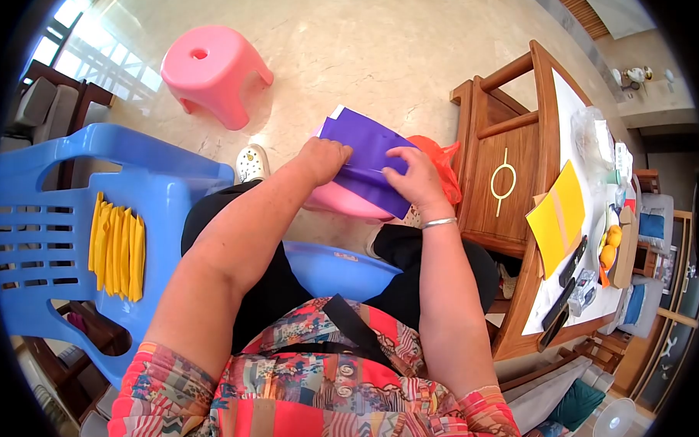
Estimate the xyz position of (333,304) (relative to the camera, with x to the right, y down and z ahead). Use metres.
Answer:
(-0.021, 0.112, 0.295)

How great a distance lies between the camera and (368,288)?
19.66 inches

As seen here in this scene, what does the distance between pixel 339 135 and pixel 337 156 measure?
5.33 inches

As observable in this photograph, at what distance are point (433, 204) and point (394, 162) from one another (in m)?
0.19

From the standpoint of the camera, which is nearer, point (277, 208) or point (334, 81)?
point (277, 208)

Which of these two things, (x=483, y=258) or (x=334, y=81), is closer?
(x=483, y=258)

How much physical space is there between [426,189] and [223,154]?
795 mm

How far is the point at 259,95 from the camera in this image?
81.1 centimetres

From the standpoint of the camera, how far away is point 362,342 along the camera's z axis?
28.8 cm

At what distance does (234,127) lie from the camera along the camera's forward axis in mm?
785

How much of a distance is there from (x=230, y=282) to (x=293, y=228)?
1.959ft

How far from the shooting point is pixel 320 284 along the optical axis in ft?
1.54

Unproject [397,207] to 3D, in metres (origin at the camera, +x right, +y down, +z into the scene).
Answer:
(0.115, -0.026, 0.562)

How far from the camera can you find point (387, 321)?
0.35 meters

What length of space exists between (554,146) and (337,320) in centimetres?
58.5

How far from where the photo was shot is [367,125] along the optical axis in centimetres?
54.3

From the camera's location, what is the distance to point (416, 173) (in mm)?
407

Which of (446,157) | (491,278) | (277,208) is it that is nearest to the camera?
(277,208)

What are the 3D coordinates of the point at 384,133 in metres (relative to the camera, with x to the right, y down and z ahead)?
(0.084, -0.208, 0.545)

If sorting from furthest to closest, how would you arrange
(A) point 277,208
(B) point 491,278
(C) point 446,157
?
(C) point 446,157
(B) point 491,278
(A) point 277,208

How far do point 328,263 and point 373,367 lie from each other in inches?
11.81

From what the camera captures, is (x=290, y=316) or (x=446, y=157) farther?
(x=446, y=157)

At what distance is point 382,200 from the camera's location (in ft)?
1.81
